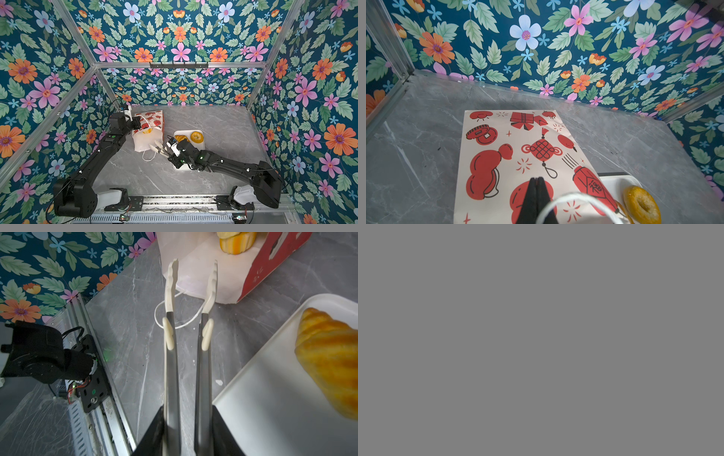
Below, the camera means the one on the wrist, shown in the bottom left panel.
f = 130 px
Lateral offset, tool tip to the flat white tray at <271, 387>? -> Right 5.5 in.
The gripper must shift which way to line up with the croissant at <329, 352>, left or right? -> Right.
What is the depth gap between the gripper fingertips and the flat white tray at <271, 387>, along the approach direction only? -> 3.4 in.
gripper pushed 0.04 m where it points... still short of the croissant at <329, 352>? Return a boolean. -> True
